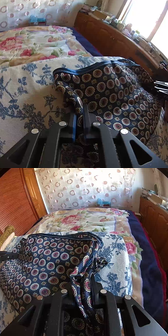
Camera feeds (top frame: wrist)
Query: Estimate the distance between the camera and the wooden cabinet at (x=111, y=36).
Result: 118.2 cm.
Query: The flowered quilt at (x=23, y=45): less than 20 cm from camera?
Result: No.
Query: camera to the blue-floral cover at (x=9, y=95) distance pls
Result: 9.6 cm.
